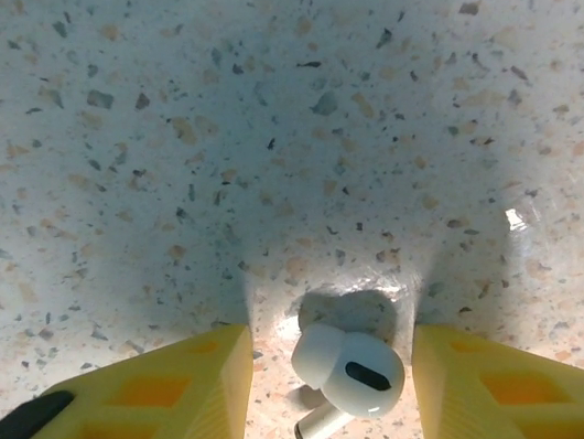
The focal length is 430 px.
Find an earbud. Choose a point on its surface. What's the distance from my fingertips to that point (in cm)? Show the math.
Where the fingertips would meet: pixel (331, 346), depth ≈ 9.3 cm
Earbud: pixel (357, 370), depth ≈ 8.3 cm
Forward = object depth − fingertip depth = 8.3 − 9.3 = -1.0 cm
Right of the fingertips ≈ 0.5 cm
Down from the fingertips ≈ 0.1 cm
Distance = √(forward² + right² + down²) = √((-1.0)² + 0.5² + 0.1²) = 1.1 cm
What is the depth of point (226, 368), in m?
0.07
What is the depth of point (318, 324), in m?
0.09
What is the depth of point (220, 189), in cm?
8.2
